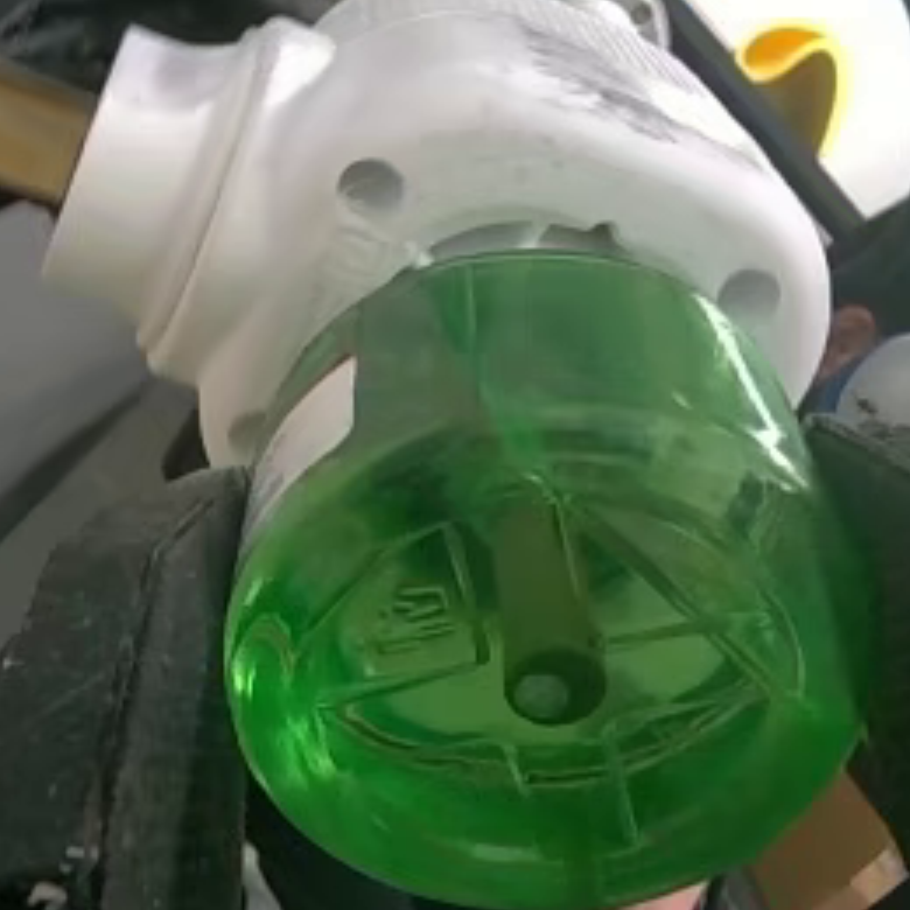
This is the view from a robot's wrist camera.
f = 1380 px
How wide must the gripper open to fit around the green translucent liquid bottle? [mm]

42

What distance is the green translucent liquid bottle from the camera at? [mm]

92

